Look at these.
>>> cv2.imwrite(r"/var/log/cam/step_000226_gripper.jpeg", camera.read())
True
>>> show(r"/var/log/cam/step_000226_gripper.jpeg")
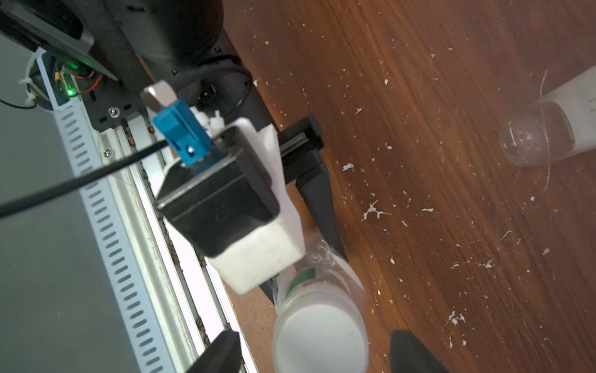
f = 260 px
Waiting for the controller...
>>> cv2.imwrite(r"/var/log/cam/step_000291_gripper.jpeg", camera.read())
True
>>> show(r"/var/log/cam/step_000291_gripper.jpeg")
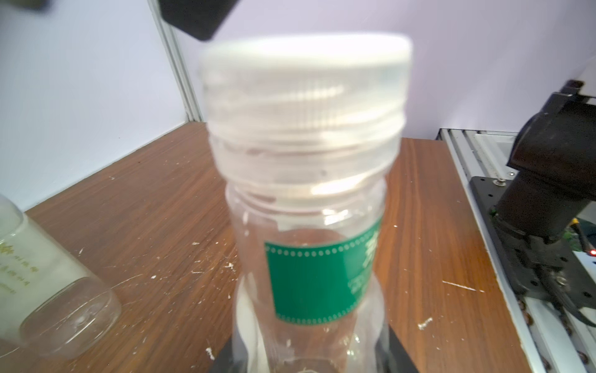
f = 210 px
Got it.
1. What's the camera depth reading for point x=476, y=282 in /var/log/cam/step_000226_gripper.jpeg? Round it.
Judging by eye, point x=476, y=282 in /var/log/cam/step_000226_gripper.jpeg is 12 inches from the camera.
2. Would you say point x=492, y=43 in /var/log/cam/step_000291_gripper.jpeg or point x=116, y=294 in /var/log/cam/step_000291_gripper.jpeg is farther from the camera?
Between point x=116, y=294 in /var/log/cam/step_000291_gripper.jpeg and point x=492, y=43 in /var/log/cam/step_000291_gripper.jpeg, the one that lies farther from the camera is point x=492, y=43 in /var/log/cam/step_000291_gripper.jpeg.
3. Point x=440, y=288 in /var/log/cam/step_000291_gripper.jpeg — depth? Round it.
Point x=440, y=288 in /var/log/cam/step_000291_gripper.jpeg is at a depth of 9 inches.
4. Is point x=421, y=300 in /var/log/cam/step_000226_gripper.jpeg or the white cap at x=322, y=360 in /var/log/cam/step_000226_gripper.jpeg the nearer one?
Measured from the camera, the closer of point x=421, y=300 in /var/log/cam/step_000226_gripper.jpeg and the white cap at x=322, y=360 in /var/log/cam/step_000226_gripper.jpeg is the white cap at x=322, y=360 in /var/log/cam/step_000226_gripper.jpeg.
